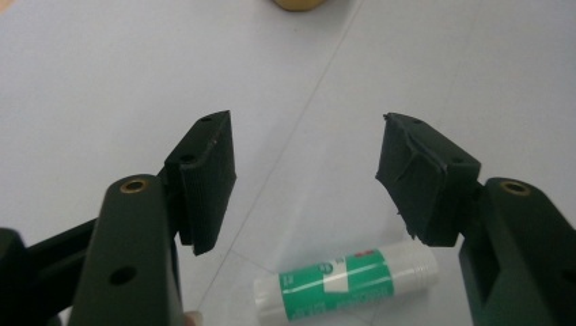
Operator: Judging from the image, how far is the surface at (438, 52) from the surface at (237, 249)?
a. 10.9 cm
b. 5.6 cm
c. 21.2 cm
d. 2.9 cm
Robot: c.
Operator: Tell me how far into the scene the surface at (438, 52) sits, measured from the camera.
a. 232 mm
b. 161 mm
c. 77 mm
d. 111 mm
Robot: a.
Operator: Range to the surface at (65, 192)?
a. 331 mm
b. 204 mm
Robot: b.
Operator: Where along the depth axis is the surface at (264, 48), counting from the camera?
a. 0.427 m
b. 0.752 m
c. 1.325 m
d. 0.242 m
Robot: d.
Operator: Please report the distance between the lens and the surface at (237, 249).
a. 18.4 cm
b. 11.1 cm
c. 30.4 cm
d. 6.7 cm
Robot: a.
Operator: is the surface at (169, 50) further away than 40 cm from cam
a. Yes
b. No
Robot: b.
